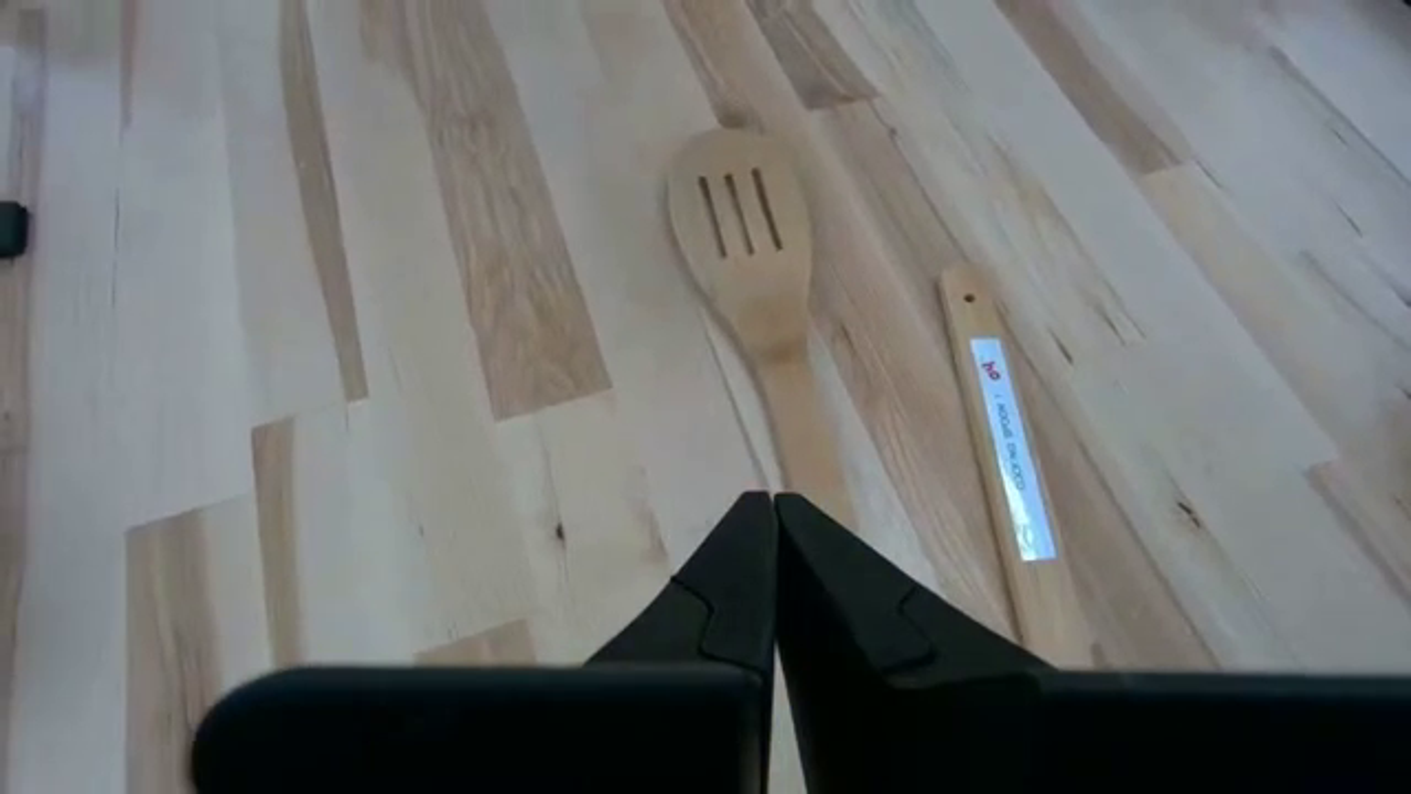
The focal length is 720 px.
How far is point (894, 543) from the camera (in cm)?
25.8
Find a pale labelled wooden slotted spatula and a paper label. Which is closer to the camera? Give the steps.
Pale labelled wooden slotted spatula: at (737, 208), depth ≈ 31.9 cm
Paper label: at (997, 387), depth ≈ 28.2 cm
Comparison: 28.2 < 31.9
Closer to the camera: paper label
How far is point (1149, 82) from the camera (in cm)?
36.9
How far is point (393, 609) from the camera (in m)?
0.242
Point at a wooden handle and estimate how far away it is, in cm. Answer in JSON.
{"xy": [1050, 618], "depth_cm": 24.9}
